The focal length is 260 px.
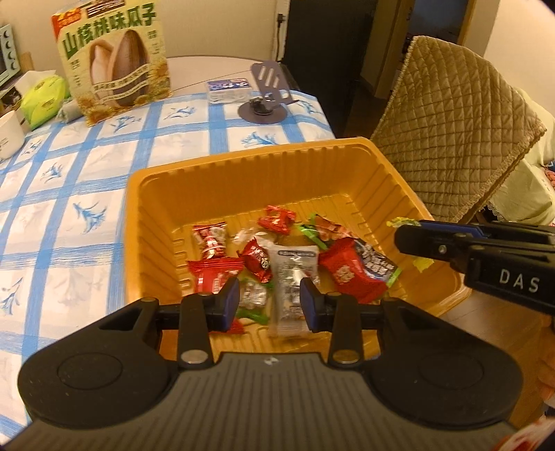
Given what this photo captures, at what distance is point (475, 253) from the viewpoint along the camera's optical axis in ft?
0.294

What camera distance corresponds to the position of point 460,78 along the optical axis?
434 mm

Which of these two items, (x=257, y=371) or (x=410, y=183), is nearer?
(x=257, y=371)

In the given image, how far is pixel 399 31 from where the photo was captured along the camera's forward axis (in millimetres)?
1756

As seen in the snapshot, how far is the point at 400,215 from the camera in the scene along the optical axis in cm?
25.3

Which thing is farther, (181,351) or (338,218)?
(338,218)

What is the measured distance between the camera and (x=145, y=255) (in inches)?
7.38

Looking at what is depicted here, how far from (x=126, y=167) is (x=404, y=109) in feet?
2.339

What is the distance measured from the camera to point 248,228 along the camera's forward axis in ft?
0.884

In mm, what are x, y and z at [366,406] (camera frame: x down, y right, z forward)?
(40, 20, 41)

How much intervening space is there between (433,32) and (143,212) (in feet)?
13.590

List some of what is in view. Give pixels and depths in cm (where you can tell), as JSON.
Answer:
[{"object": "chair", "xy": [451, 121], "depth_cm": 49.7}, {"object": "tray", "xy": [243, 160], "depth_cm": 25.5}, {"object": "table", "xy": [87, 173], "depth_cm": 31.6}, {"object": "silver packet", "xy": [295, 274]}, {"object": "yellow packet", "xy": [402, 220]}, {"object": "seed bag", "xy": [114, 59], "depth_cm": 33.6}]

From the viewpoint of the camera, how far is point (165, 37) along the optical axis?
84.1 centimetres

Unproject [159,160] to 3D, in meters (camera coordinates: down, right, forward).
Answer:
(-0.084, -0.160, 0.340)

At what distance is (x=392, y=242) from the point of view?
264mm

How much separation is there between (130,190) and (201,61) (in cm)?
58.0

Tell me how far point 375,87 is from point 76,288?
2.901 meters

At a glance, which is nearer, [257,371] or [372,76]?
[257,371]
